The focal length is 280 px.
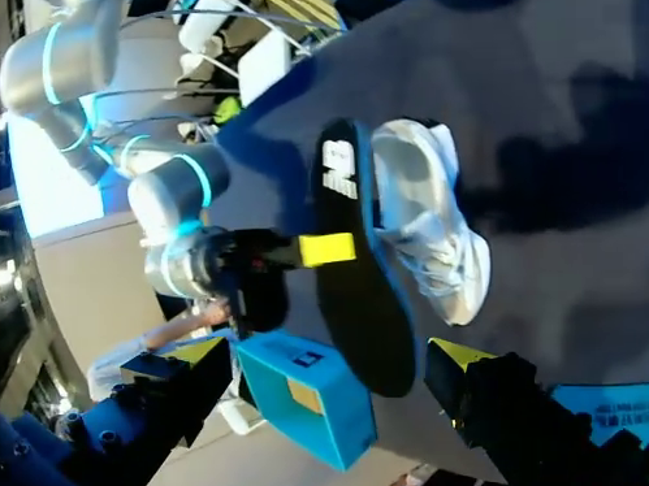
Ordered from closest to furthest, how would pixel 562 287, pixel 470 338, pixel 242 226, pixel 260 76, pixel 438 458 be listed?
1. pixel 562 287
2. pixel 470 338
3. pixel 438 458
4. pixel 242 226
5. pixel 260 76

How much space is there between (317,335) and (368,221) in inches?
20.54

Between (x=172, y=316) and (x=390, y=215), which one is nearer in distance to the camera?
(x=390, y=215)

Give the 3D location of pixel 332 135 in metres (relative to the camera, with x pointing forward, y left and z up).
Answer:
(0.241, -0.007, 0.099)

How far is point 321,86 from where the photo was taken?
1.540ft

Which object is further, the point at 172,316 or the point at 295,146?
the point at 172,316

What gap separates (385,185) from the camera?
0.343m

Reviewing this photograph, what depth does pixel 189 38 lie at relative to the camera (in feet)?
3.018

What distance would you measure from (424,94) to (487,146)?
121 mm

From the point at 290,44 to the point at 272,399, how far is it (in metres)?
1.408

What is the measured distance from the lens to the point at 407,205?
14.51 inches

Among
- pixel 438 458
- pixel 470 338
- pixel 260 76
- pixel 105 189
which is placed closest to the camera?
pixel 470 338

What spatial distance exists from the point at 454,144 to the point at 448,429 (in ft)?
1.796

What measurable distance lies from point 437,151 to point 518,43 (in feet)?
0.684

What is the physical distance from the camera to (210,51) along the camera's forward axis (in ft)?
4.676

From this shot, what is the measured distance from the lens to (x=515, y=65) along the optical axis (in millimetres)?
236

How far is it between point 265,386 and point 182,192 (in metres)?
0.691

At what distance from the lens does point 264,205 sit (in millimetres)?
693

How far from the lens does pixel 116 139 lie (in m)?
0.458

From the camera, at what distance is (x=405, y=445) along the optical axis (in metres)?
0.534

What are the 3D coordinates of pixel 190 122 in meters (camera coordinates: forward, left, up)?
(1.880, 1.086, 0.966)

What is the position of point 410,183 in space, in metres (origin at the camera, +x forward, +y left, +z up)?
(0.370, -0.121, 0.084)

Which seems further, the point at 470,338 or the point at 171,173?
the point at 470,338
